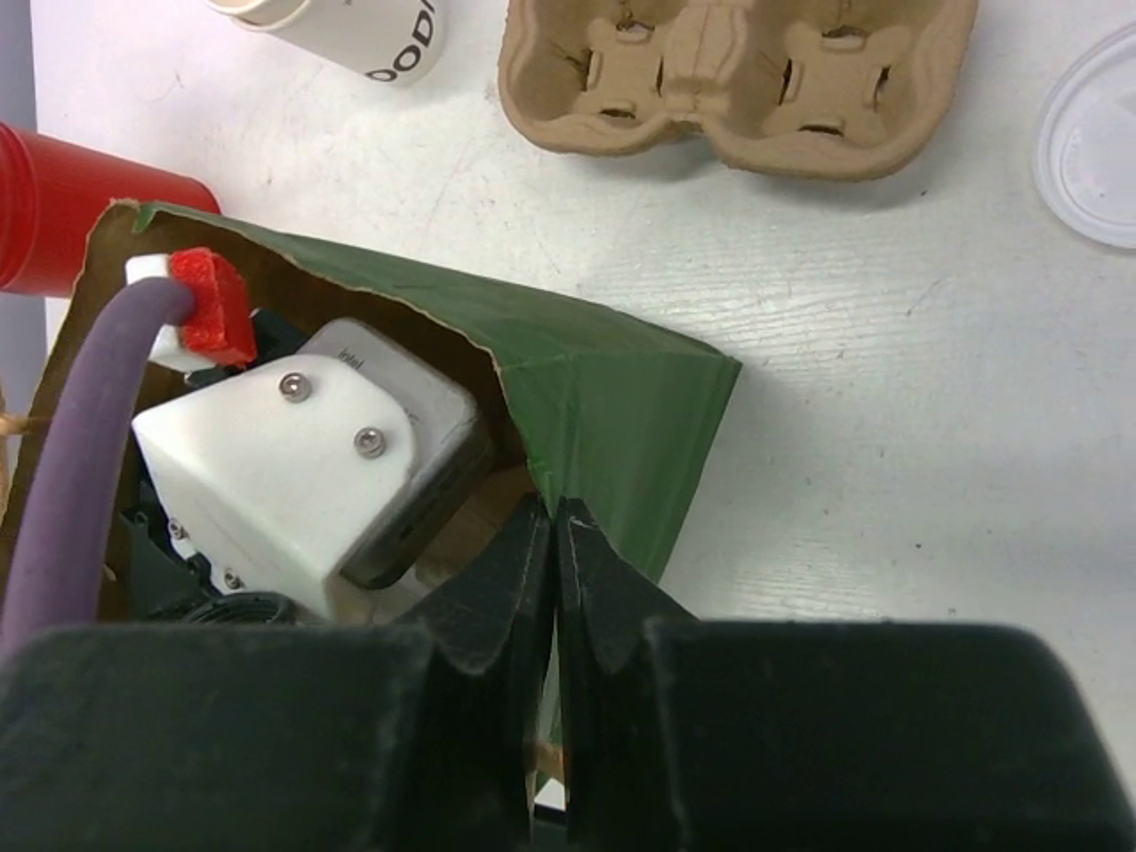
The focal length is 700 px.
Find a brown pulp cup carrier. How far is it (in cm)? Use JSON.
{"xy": [835, 89], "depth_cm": 33.1}
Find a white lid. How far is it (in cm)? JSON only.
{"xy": [1087, 149], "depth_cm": 29.6}
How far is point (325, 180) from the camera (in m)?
0.486
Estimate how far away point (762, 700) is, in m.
0.031
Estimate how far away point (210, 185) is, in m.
0.536
